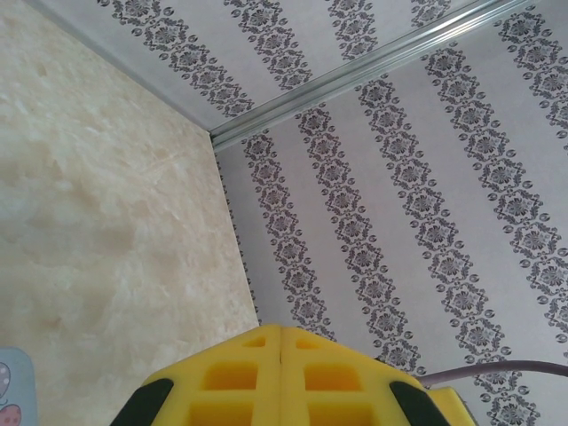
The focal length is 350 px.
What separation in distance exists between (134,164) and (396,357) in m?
0.53

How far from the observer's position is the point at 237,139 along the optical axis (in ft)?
2.58

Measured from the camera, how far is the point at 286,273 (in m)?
0.70

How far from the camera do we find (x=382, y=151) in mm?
675

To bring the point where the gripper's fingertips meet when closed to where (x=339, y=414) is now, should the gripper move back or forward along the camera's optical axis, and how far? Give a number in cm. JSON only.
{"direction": "back", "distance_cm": 3.5}

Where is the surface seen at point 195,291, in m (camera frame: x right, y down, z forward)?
(-0.112, 0.103, 0.474)

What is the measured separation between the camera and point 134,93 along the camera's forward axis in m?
0.51

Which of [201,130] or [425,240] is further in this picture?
[201,130]

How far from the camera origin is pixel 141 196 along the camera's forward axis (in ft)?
1.44

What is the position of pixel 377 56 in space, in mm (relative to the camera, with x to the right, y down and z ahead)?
(197, -316, 686)

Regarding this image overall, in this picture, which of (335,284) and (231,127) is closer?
(335,284)

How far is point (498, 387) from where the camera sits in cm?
54.7

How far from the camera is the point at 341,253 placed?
2.198 feet

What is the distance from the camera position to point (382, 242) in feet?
2.12

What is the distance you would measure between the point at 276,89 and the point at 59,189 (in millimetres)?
498

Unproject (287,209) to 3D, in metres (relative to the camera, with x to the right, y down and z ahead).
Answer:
(0.019, -0.014, 0.724)

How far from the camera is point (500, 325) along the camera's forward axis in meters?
0.56

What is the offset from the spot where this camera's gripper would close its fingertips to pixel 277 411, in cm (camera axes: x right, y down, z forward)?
(-0.1, -0.3, -3.8)

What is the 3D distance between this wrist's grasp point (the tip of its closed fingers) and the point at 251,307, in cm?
53.8

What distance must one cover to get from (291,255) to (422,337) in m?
0.28

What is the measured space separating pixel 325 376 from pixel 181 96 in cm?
65.8

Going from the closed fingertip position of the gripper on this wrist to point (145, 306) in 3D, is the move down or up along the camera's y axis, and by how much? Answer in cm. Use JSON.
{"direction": "down", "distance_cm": 6.4}

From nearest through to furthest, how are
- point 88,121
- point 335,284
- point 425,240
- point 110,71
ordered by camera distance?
point 88,121, point 110,71, point 425,240, point 335,284

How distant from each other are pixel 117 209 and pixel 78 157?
6.7cm

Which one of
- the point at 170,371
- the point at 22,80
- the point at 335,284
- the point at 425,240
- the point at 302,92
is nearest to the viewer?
the point at 170,371

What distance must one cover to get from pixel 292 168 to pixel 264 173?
6.5cm

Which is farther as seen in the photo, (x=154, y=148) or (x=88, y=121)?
(x=154, y=148)
